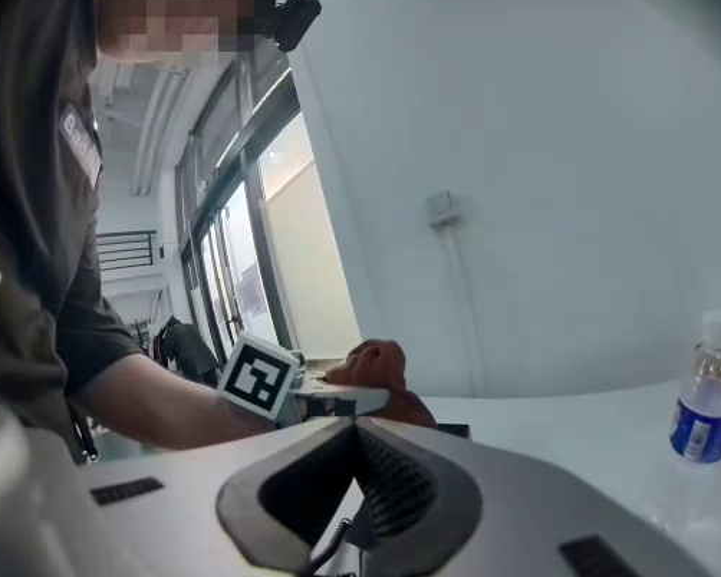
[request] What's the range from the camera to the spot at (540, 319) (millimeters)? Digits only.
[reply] 451
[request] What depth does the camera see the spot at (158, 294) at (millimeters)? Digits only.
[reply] 3146
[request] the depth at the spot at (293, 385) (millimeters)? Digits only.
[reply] 202
